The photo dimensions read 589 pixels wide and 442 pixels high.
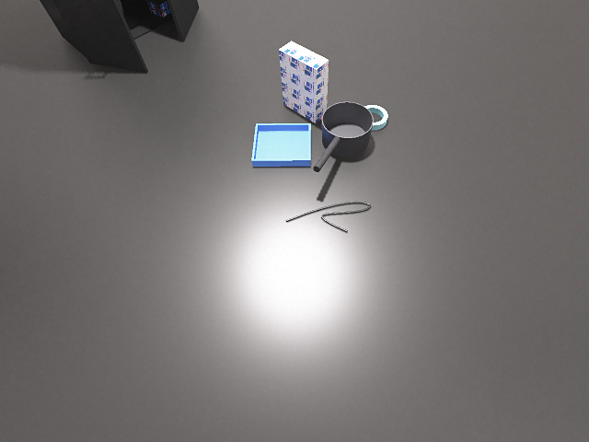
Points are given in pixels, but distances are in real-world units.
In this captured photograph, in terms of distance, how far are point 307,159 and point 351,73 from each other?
1.685 ft

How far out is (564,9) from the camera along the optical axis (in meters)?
1.61

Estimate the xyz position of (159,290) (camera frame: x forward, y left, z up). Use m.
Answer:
(0.995, 0.377, -0.194)

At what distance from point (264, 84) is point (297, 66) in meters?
0.30

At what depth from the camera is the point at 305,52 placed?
3.800 feet

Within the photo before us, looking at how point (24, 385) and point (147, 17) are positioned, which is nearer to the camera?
point (24, 385)

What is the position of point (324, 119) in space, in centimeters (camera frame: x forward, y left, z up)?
(122.0, -10.3, 34.9)

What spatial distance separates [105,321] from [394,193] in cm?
91.6

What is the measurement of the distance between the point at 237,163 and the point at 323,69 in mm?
415

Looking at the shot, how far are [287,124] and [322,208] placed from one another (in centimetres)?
36.2

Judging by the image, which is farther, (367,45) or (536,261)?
(367,45)

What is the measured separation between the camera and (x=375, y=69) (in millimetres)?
1451

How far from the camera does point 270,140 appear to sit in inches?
49.95

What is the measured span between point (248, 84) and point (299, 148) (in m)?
0.41

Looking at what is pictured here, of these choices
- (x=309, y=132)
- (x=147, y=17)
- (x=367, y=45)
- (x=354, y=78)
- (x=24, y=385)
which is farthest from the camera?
(x=147, y=17)

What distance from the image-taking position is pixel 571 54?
56.91 inches

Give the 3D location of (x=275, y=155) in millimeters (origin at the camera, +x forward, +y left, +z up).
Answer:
(1232, 65, 228)

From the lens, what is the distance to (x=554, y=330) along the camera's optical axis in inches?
35.22

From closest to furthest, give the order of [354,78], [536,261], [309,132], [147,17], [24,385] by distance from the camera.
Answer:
1. [24,385]
2. [536,261]
3. [309,132]
4. [354,78]
5. [147,17]

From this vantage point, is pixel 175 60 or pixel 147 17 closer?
pixel 175 60

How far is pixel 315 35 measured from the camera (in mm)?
1592

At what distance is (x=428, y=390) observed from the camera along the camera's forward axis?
83.6cm

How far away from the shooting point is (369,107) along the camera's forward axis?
1.30 meters
